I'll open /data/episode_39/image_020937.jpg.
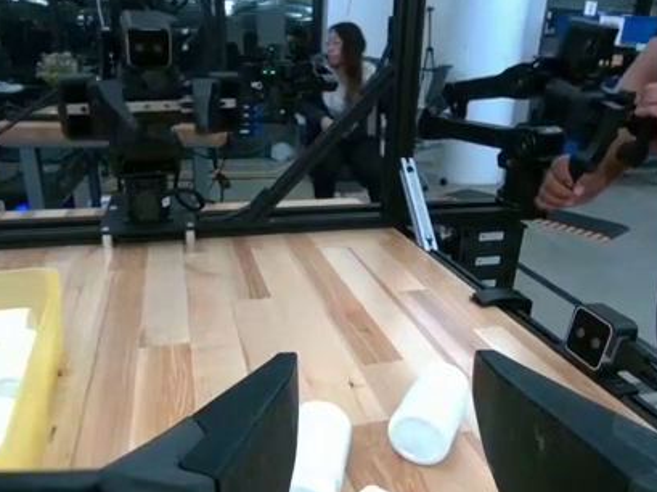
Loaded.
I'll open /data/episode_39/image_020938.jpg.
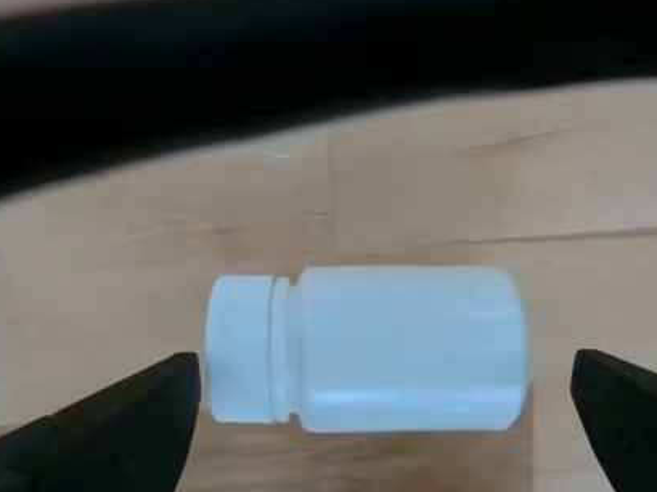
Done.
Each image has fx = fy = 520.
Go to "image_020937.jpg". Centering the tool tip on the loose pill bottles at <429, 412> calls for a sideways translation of 4 centimetres right.
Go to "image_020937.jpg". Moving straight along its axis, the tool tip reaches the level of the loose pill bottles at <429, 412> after 18 centimetres.
